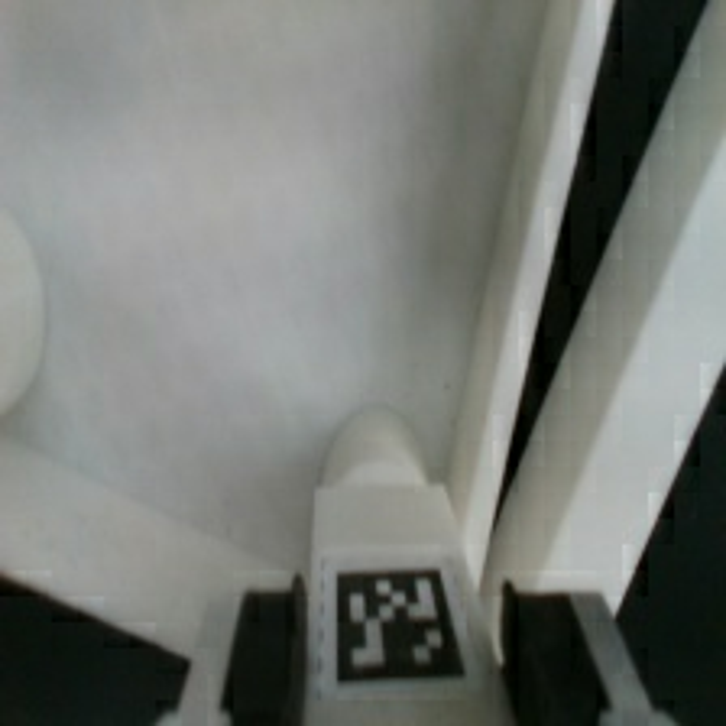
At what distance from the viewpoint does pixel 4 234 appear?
0.140 meters

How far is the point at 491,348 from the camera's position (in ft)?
0.436

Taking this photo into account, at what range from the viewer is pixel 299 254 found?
143mm

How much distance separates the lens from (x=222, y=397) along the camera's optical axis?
0.488 ft

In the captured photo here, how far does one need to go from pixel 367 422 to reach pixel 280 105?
0.055 metres

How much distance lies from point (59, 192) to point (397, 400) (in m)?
0.099

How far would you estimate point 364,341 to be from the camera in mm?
147

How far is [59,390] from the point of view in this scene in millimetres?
148

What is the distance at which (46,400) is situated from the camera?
0.149 metres

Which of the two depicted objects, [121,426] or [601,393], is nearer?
[601,393]

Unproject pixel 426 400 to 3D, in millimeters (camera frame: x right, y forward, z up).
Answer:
(17, 150, -7)

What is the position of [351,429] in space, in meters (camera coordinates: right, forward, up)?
(-0.005, 0.147, -0.012)

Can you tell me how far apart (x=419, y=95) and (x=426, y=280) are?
0.093ft

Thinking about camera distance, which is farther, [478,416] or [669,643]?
[669,643]

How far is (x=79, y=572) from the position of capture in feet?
0.442

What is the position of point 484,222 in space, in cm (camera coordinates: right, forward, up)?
(3.2, 14.3, 2.1)

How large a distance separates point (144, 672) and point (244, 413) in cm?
5.9

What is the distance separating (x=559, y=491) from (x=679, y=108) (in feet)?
0.198

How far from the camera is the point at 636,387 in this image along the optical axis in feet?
0.391

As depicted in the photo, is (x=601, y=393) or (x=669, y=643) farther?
(x=669, y=643)

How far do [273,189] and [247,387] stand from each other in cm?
3.3
